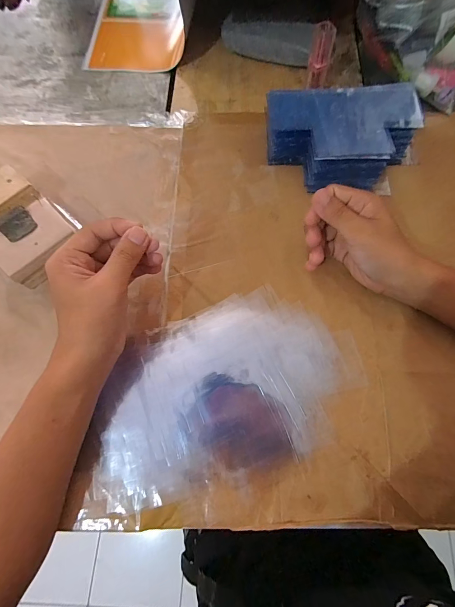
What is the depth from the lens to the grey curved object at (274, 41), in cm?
42.5
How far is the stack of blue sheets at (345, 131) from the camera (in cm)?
35.2
